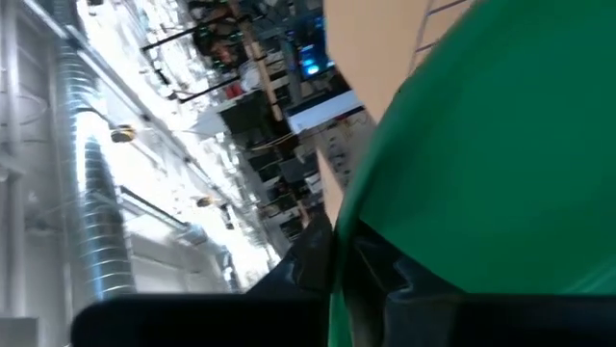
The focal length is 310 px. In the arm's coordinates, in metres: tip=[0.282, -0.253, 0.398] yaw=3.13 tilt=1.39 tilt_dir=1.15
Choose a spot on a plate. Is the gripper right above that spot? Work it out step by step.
Plate: at (500, 164)
Where the gripper would land: (584, 109)
Error right in the image ≈ 0.007 m, ignoring height (the point only appears left of the landing spot because of the viewpoint)
Error up in the image ≈ -0.014 m
Image right, in the arm's axes = (cos(yaw), sin(yaw)) = (cos(3.13), sin(3.13)) = (-1.000, 0.012)
Image up, in the arm's axes = (-sin(yaw), cos(yaw)) = (-0.012, -1.000)
Move = error right × image right + error up × image up = 0.007 × (-1.000, 0.012) + (-0.014) × (-0.012, -1.000) = (-0.007, 0.014) m
Target = tip + move = (0.282, -0.253) + (-0.007, 0.014) = (0.275, -0.239) m
Length of the move = √((-0.007)² + 0.014²) = 0.016 m
Lined up (within 0.02 m)? 0.016 < 0.02, so yes
